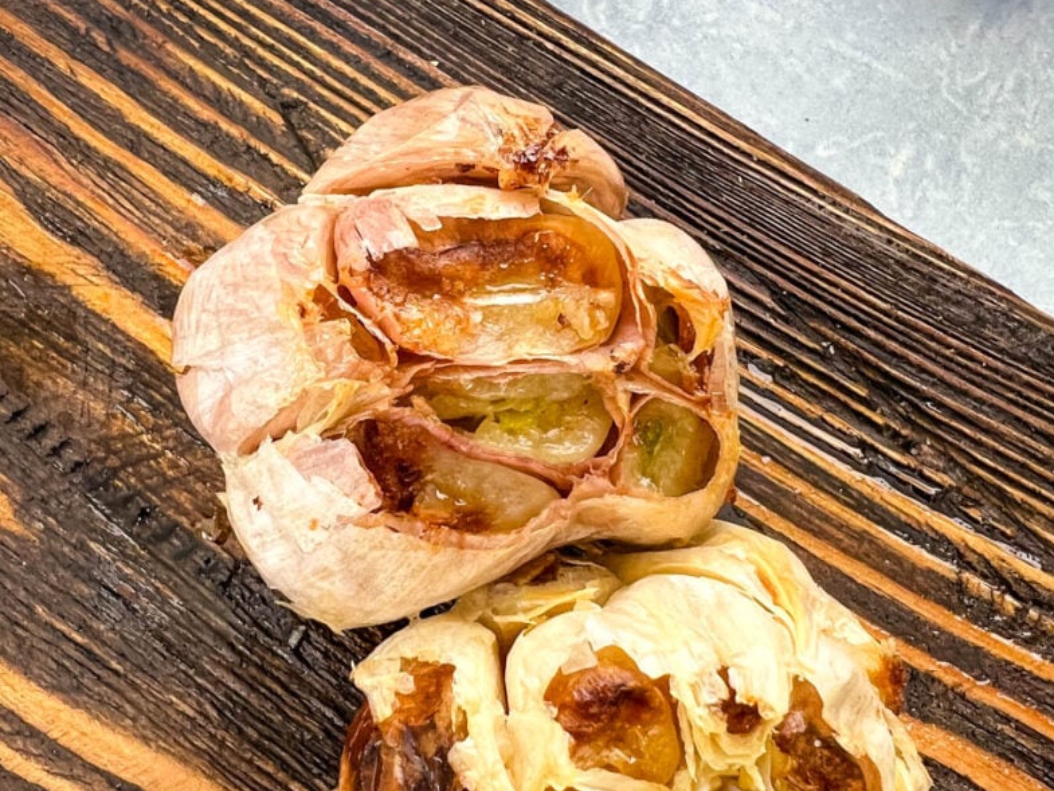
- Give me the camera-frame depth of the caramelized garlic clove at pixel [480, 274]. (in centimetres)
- It's 19 cm away.
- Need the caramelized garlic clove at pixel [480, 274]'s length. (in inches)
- Somewhere around 1 in.
